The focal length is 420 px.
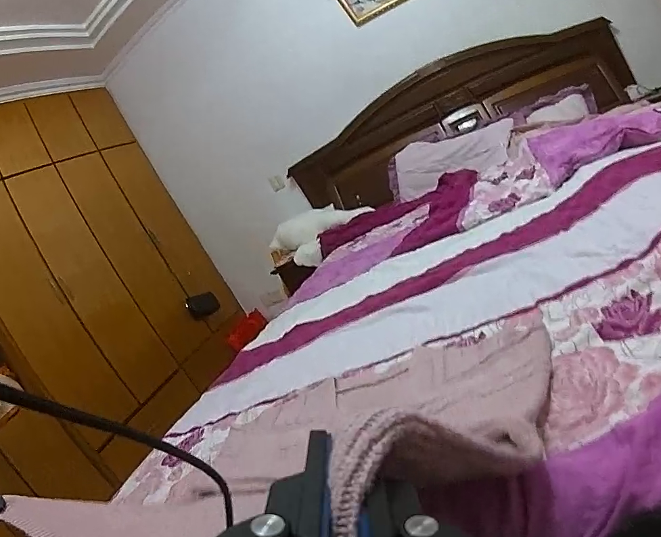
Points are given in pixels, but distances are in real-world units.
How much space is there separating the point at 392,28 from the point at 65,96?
2345 mm

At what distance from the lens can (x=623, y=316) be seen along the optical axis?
369 mm

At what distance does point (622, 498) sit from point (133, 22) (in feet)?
11.368

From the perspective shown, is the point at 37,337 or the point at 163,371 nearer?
the point at 37,337

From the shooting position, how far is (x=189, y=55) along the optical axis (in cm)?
264.8

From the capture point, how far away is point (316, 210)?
2666 mm

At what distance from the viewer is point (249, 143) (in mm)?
2769

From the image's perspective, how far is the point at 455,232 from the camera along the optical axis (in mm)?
1128

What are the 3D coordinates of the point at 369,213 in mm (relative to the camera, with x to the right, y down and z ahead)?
(216, -310, 2311)

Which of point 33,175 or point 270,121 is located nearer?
point 33,175

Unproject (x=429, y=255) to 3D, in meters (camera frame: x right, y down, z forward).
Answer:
(0.254, -0.036, 1.059)

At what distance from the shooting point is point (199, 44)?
8.529ft

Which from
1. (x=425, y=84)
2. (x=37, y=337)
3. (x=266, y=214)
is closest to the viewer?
(x=37, y=337)

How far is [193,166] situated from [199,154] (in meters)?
0.108

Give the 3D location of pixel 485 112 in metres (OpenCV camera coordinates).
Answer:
(0.881, -0.935, 2.191)

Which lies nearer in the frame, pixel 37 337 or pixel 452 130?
pixel 37 337

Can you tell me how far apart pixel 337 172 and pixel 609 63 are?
1895mm

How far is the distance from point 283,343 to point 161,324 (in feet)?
5.816

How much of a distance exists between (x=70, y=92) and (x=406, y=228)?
2.734m

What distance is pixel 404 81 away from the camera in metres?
2.306

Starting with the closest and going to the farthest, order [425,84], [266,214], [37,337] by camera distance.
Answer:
[37,337] < [425,84] < [266,214]

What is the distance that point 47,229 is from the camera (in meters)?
2.037

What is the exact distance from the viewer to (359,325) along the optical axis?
838 mm
